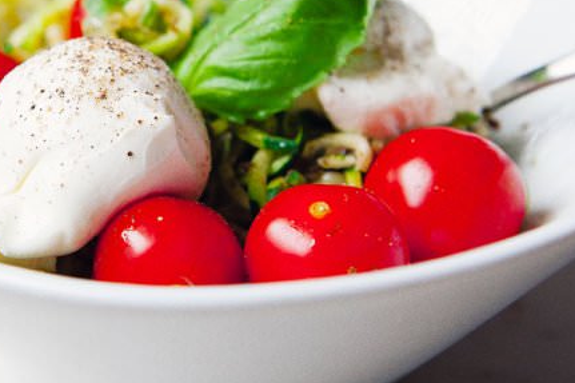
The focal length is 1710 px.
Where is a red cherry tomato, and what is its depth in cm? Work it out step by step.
Location: (448, 190)
Endpoints: (371, 166), (523, 214)
Apparent span = √((523 - 371)² + (214 - 166)²) = 159 px
Actual span ≈ 3.0 cm
Depth = focal length × actual span / apparent span = 1710 × 3.0 / 159 = 32.3 cm
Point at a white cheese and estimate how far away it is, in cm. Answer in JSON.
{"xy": [80, 147], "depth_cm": 31.6}
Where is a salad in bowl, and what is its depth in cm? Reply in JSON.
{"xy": [199, 124], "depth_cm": 33.8}
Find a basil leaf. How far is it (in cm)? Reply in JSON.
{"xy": [279, 36], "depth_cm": 34.5}
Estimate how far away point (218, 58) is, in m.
0.351
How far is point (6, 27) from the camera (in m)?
0.410
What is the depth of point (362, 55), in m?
0.359
